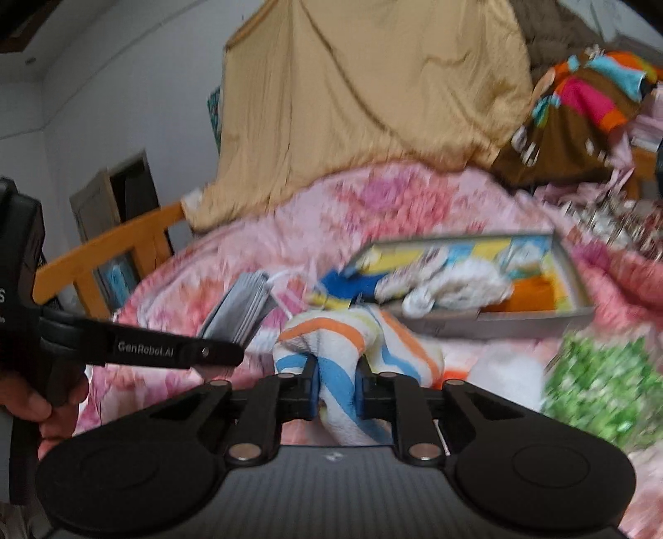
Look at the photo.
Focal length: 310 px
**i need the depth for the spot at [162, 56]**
1.106 m

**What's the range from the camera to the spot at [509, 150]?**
0.609 m

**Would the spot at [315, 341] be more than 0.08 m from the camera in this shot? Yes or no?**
Yes

